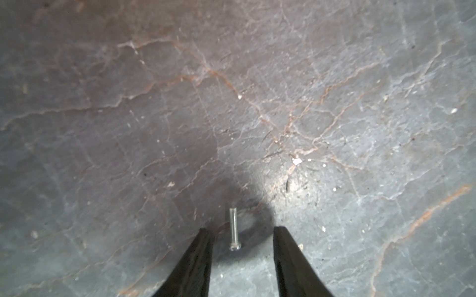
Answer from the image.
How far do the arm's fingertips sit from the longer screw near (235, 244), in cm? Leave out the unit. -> 0.8
